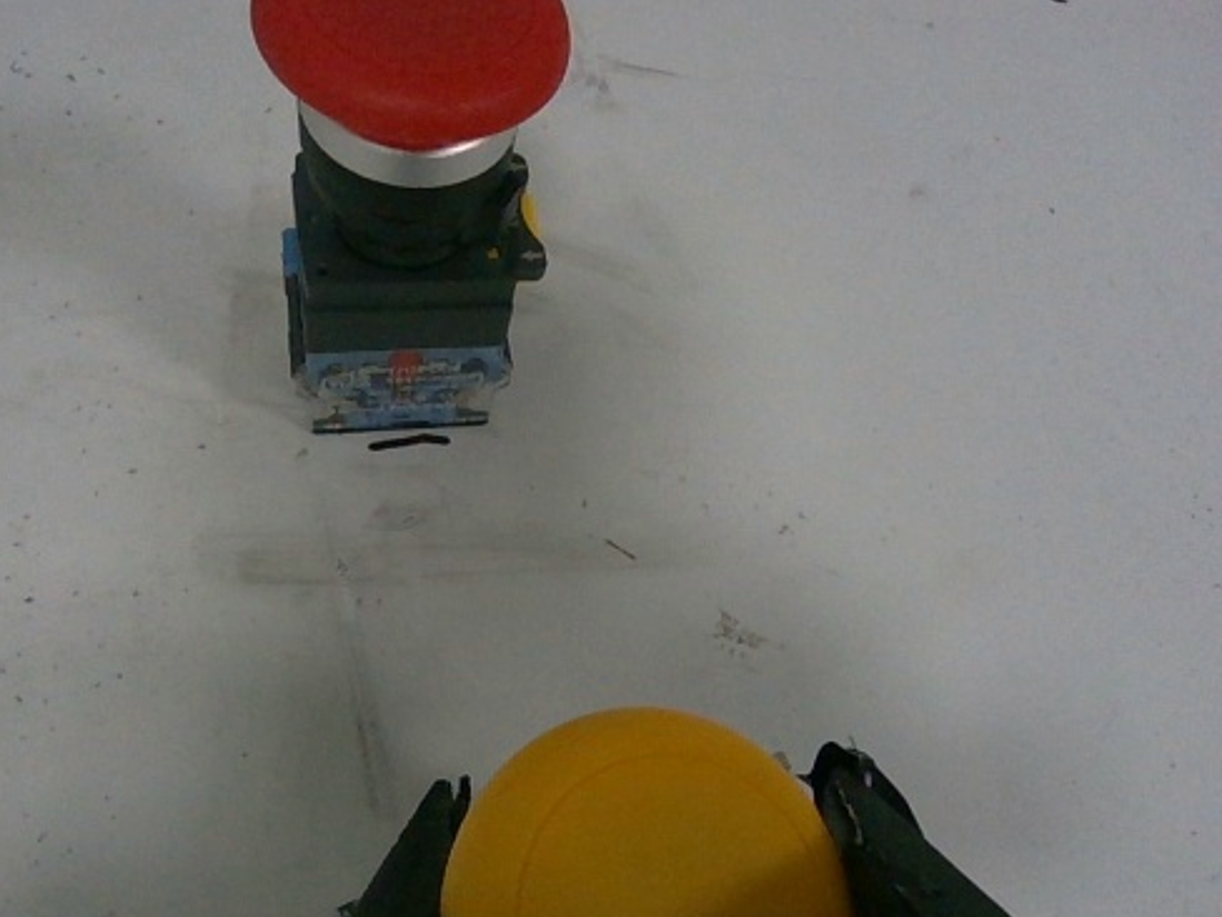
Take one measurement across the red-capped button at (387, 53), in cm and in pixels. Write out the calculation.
Real size ≈ 3.7 cm
Opposite edges: (264, 53), (567, 53)
Size in the image = 567 - 264 = 303 px
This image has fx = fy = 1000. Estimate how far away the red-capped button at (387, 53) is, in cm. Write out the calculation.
Depth = focal length × real size / size in the image = 1000 × 3.7 / 303 = 12.2 cm
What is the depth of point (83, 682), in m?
0.16
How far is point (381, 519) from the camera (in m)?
0.18
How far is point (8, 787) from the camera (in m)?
0.15
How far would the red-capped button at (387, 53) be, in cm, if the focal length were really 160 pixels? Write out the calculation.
Depth = focal length × real size / size in the image = 160 × 3.7 / 303 = 2.0 cm
